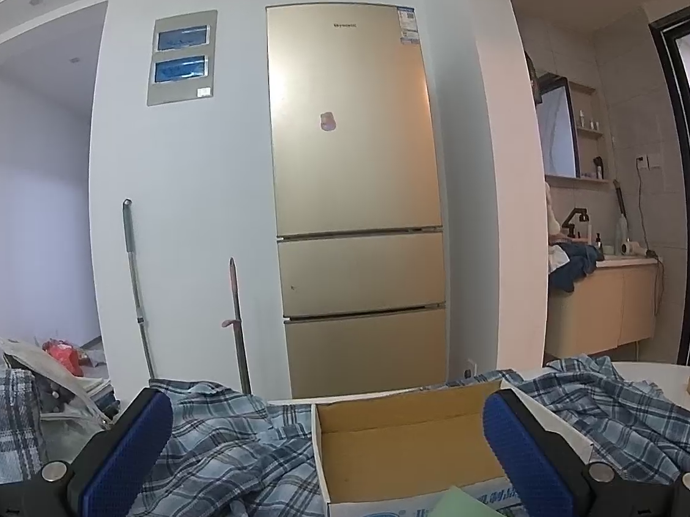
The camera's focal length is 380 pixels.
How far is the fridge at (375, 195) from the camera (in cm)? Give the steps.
True size ≈ 51.6 cm
Edges: (275, 203), (438, 191)
Apparent size = √((438 − 275)² + (203 − 191)²) = 163 px
Depth = focal length × true size / apparent size = 380 × 51.6 / 163 = 120.3 cm
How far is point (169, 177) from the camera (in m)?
1.548
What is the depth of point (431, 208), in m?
1.154
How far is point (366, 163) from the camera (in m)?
1.119
